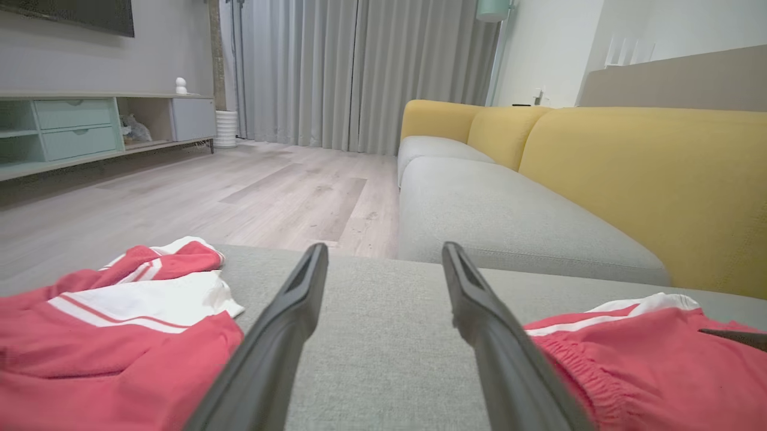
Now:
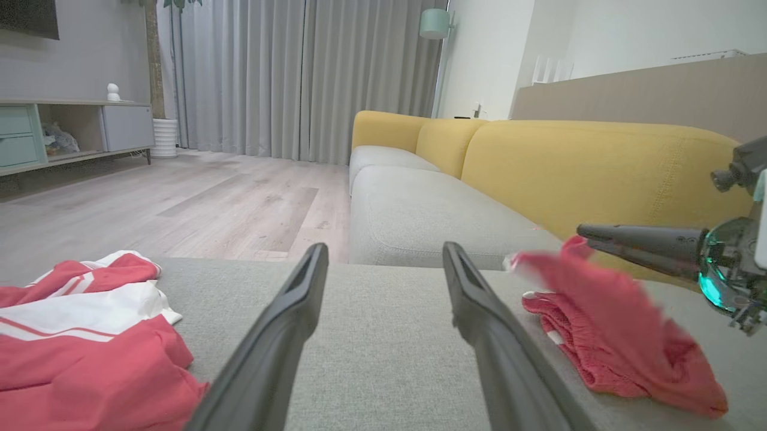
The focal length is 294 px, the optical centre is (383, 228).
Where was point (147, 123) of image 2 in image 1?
[210, 115]
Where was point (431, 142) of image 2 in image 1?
[486, 131]
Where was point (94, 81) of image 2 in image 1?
[164, 75]
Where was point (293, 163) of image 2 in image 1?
[343, 154]
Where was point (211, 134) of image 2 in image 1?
[267, 126]
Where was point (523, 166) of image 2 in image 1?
[595, 158]
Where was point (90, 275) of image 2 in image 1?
[158, 262]
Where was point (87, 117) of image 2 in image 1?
[159, 109]
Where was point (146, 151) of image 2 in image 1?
[209, 141]
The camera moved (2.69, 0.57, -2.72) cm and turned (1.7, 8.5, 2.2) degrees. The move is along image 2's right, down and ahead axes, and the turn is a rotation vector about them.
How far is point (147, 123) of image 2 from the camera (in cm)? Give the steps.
In image 1: (210, 115)
Lens distortion: too large to triangulate
Depth by eye ≈ 231.3 cm
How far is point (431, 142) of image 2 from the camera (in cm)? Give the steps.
In image 1: (486, 131)
Lens distortion: small
Corrected for the turn = (486, 131) rotated by (-1.7, -8.5, -2.2) degrees = (435, 141)
Disparity in x = 435 - 431 = 4 px, too small to triangulate
Depth by eye ≈ 229.1 cm
